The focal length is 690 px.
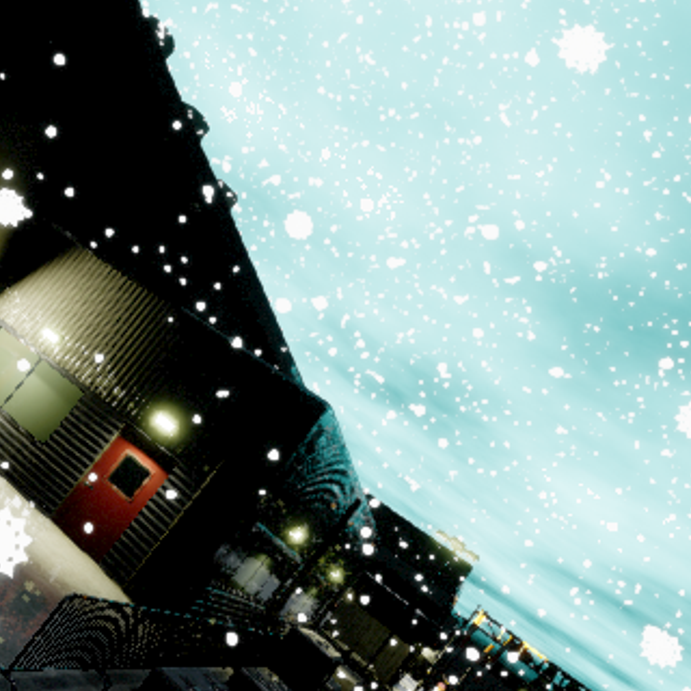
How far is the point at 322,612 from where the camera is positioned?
26301 millimetres

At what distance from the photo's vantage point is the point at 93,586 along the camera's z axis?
34.9ft

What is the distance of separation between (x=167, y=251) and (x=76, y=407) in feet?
25.0

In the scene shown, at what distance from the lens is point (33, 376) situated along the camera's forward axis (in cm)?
1415

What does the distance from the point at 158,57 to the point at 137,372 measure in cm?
695

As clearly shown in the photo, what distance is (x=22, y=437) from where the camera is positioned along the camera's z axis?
528 inches

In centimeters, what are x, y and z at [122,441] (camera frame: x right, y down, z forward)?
(-455, 194, 1326)

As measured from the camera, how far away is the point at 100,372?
45.5ft

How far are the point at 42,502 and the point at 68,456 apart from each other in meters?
1.05

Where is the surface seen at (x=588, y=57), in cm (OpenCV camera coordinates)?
(45, -56, 157)

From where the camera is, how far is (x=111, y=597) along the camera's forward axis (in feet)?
35.5

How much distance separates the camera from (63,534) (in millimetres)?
12500

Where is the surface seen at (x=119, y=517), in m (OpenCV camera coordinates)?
(-4.41, 3.34, 12.60)

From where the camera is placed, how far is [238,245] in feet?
71.7

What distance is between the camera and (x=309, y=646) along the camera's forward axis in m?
13.1
